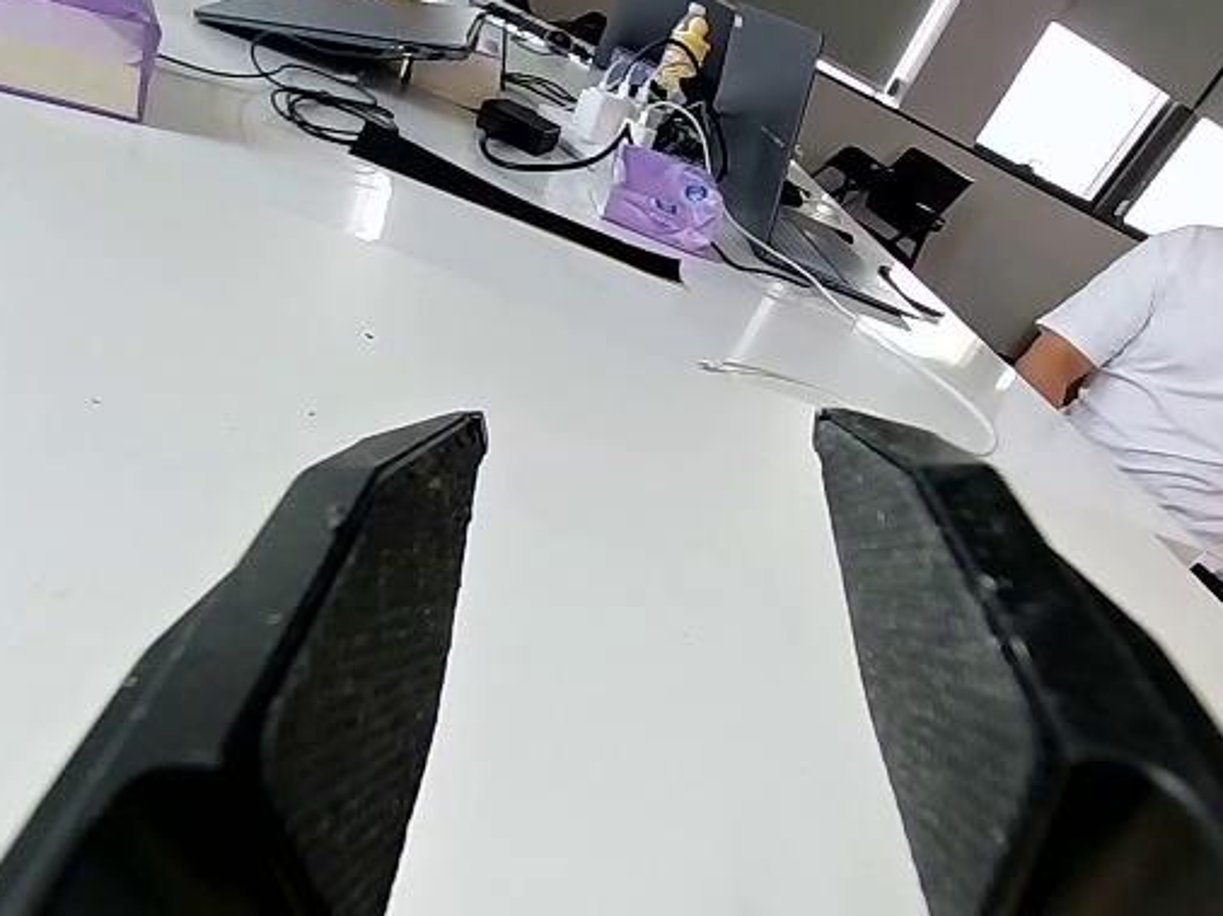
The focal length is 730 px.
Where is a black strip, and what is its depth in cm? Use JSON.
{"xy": [383, 148], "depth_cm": 58.2}
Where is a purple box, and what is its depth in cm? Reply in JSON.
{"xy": [71, 44], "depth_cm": 40.9}
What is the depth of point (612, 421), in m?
0.400
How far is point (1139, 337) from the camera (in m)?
1.022
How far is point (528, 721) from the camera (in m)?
0.227
